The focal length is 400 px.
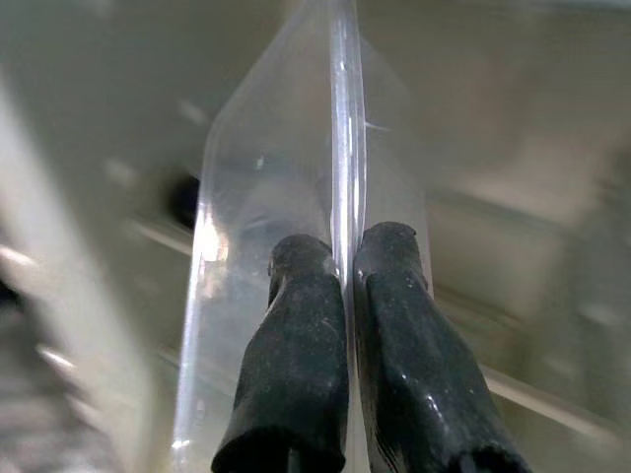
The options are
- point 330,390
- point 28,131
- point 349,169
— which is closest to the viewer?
point 330,390

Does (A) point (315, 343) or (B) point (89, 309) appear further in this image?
(B) point (89, 309)

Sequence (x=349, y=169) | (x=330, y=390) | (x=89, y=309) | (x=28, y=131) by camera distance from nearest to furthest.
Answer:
(x=330, y=390)
(x=349, y=169)
(x=28, y=131)
(x=89, y=309)

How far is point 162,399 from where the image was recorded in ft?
1.390

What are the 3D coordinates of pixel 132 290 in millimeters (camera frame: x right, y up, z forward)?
(-153, -48, 332)

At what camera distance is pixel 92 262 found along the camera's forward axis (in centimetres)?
29.3

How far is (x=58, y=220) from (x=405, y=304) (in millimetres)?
269

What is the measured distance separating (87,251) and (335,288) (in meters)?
0.273

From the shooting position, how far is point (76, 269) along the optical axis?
284mm

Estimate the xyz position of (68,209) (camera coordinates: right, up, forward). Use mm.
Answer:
(-165, 16, 264)

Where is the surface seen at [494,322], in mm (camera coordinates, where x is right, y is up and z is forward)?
(202, -102, 446)

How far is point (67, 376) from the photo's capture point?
32.1 cm

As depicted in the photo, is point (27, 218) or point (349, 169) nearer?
point (349, 169)

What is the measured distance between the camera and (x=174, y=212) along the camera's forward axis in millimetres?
310

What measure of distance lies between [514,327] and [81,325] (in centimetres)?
42.7

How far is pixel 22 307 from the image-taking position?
0.271 meters

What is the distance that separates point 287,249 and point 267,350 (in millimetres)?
30

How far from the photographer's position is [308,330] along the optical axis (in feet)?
0.203

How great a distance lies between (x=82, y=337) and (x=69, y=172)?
0.136 m

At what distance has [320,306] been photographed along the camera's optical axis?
6.6 centimetres

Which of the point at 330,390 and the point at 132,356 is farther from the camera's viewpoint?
the point at 132,356

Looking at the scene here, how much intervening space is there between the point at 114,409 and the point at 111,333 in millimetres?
93

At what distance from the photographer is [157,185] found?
0.308 m
